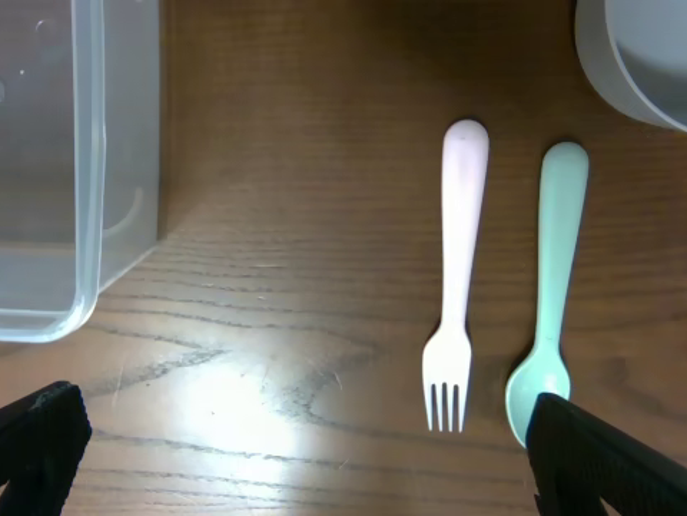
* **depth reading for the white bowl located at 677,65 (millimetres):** 234
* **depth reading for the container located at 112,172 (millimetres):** 229
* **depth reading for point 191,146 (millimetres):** 231
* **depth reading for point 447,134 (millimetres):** 233
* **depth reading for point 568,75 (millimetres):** 234
